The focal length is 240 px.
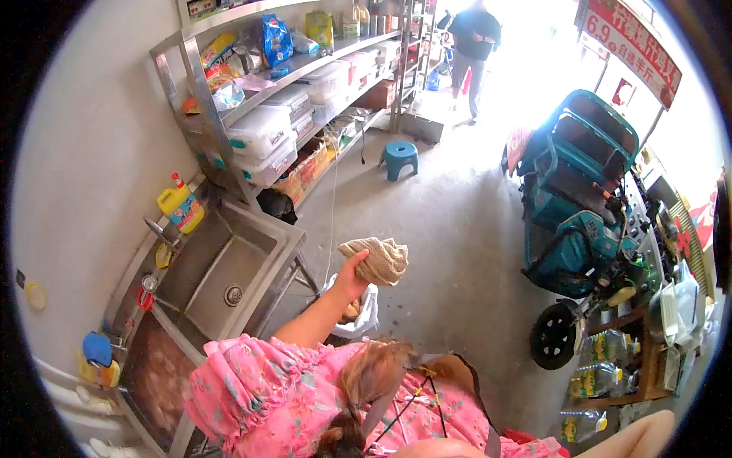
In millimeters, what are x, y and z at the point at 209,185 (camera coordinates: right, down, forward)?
(-718, -211, 842)

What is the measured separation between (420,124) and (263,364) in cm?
224.3

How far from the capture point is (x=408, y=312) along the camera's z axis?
1.391 metres

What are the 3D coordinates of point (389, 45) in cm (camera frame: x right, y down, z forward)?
(10.7, -123.3, 118.4)

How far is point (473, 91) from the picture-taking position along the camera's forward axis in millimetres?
2290

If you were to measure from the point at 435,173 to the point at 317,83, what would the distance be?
4.621 feet

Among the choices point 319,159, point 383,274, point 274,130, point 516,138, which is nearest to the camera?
point 383,274

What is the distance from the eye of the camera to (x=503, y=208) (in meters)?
1.694

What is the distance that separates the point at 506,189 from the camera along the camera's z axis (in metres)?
1.884

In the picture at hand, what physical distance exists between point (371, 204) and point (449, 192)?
0.642m

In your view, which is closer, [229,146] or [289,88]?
[229,146]

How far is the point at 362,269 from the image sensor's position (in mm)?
486

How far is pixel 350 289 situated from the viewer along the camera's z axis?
0.477 meters

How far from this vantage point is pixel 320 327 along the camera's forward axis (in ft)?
1.407

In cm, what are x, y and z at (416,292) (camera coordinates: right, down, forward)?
(27.7, 37.8, 146.7)

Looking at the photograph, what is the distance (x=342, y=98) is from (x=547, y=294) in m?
1.710

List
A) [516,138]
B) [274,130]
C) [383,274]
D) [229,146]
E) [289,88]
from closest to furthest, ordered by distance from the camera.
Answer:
[383,274] → [229,146] → [274,130] → [289,88] → [516,138]

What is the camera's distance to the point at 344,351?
10.80 inches

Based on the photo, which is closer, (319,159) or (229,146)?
(229,146)

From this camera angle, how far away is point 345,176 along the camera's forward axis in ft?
6.195

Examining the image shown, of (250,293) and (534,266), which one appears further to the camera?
(534,266)

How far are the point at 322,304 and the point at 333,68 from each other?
0.987m

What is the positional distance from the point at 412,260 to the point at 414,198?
508mm
